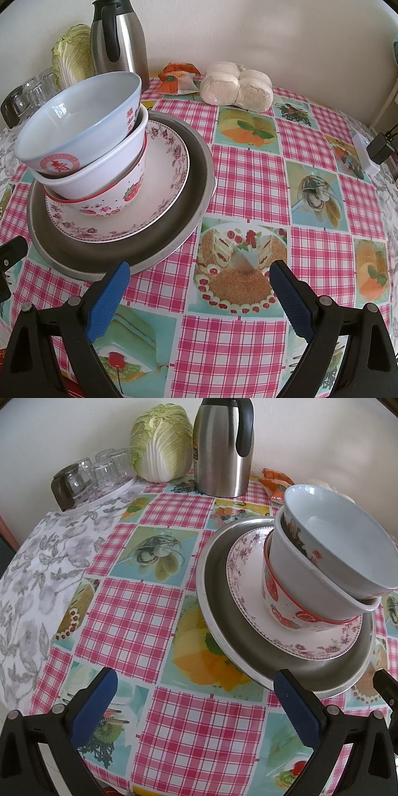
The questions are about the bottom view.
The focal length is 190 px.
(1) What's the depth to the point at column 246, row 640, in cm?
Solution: 15.9 centimetres
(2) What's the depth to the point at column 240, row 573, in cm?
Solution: 21.2 centimetres
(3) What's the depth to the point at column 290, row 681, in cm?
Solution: 8.5 centimetres
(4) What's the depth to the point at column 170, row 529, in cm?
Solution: 31.5 centimetres
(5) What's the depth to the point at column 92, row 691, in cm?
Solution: 7.3 centimetres
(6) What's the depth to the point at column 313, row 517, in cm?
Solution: 13.5 centimetres
